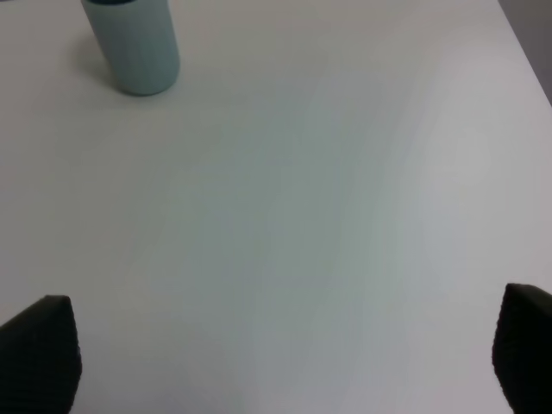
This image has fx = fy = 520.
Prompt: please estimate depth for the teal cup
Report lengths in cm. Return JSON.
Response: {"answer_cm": 41.7}

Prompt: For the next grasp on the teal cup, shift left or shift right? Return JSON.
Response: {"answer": "left"}

